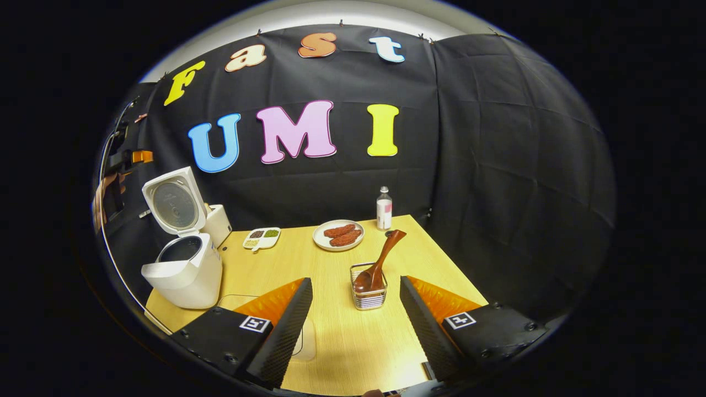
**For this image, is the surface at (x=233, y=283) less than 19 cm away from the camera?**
No.

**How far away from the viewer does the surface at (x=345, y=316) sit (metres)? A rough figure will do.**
0.33 m.

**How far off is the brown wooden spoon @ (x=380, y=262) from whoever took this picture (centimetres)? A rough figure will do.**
38 cm.

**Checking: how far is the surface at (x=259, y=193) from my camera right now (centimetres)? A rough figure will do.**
78 cm.

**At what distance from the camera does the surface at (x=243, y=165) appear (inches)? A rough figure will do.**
28 in.

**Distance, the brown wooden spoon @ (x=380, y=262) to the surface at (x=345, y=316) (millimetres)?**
175 mm.

